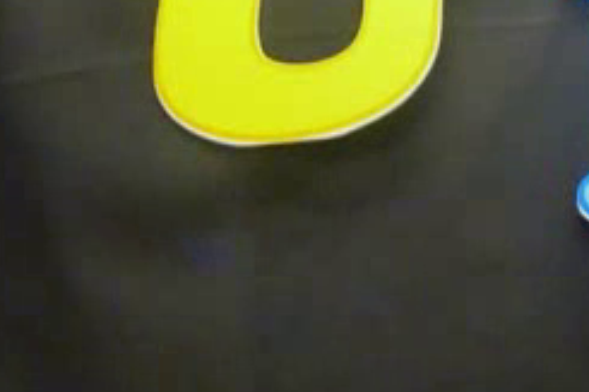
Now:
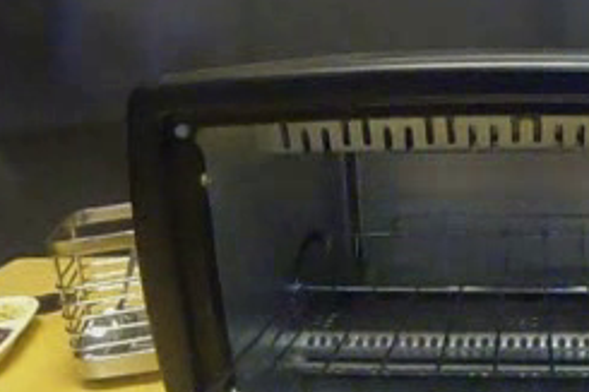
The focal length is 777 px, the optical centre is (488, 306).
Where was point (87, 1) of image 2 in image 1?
[90, 287]
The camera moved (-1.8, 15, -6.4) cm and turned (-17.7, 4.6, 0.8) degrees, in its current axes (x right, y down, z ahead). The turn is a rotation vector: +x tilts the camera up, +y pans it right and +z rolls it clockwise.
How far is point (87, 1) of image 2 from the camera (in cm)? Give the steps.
Match in image 1: (90, 287)
Lens distortion: too large to triangulate
Depth ≈ 66.7 cm
